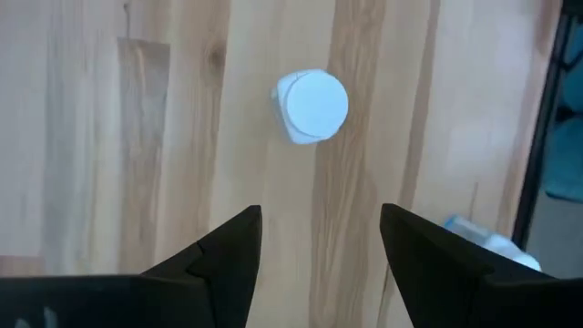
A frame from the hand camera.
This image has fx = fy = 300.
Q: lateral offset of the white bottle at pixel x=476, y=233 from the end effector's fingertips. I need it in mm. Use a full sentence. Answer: Centering the tool tip on the white bottle at pixel x=476, y=233 calls for a sideways translation of 156 mm to the right.
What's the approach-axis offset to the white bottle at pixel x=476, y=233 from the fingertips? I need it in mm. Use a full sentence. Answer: The remaining forward travel before the fingers are even with the white bottle at pixel x=476, y=233 is 135 mm.
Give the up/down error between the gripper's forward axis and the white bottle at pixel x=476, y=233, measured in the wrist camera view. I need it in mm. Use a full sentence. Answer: From the hand camera's perspective, the white bottle at pixel x=476, y=233 is offset from the gripper centerline by 93 mm down.
